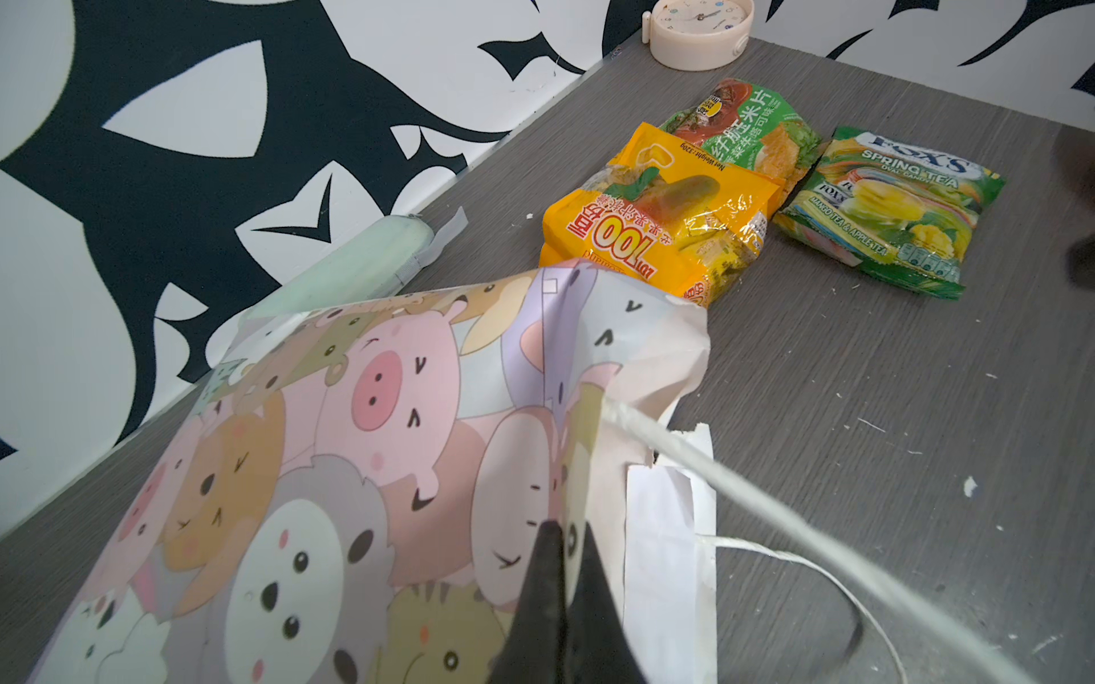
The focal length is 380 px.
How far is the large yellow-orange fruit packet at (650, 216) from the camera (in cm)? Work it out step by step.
Physical size ≈ 14.8 cm
Edges: (578, 188), (754, 258)
Apparent size = sqrt((754 - 578)^2 + (258 - 188)^2) = 189 px
Depth = focal length * physical size / apparent size = 380 * 14.8 / 189 = 29.8 cm
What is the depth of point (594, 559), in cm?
7.8
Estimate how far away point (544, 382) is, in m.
0.123
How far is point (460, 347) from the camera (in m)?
0.143
